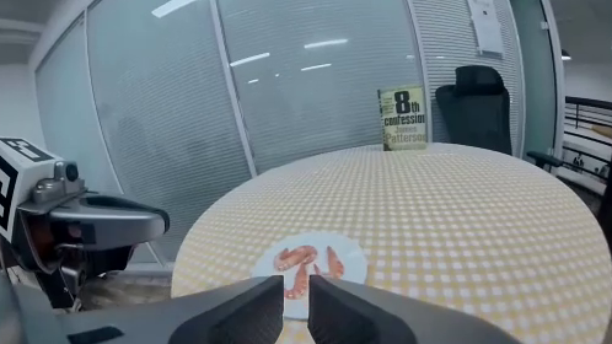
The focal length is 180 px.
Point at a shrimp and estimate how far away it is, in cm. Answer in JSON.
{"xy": [306, 256], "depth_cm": 25.8}
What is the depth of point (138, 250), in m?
1.306
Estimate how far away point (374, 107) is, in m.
0.947
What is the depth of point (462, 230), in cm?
22.4
